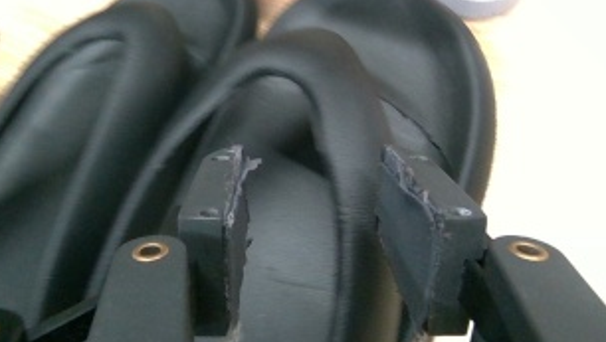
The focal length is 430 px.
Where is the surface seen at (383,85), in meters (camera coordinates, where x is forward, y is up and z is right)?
(0.180, 0.035, 0.033)

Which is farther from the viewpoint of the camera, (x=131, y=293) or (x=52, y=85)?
(x=52, y=85)

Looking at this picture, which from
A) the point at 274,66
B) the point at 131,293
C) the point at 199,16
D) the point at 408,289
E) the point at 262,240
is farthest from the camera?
the point at 199,16

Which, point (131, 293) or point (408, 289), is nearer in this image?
point (131, 293)

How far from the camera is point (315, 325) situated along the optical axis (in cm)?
14.7

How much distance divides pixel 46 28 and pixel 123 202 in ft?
0.626

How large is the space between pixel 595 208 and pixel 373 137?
0.093m

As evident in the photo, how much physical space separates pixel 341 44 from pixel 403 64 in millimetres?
43

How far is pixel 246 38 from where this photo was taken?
0.697ft

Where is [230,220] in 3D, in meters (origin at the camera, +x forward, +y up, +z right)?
(0.074, -0.008, -0.012)

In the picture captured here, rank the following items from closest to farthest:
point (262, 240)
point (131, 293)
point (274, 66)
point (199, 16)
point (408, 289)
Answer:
point (131, 293) < point (408, 289) < point (274, 66) < point (262, 240) < point (199, 16)

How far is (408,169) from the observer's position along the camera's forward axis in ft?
0.293

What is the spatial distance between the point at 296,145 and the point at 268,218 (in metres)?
0.032

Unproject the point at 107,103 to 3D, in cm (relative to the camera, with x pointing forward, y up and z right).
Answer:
(15.5, 2.5, -7.2)

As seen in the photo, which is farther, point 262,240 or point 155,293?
point 262,240

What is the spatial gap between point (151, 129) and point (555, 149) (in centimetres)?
15.6

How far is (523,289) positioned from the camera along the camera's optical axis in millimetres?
60

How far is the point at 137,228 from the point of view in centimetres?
15.4

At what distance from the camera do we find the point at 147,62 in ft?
0.534

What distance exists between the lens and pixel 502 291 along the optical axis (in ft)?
0.207

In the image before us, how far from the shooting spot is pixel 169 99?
167 millimetres

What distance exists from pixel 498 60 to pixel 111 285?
0.612ft

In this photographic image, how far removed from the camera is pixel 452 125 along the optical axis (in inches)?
6.42
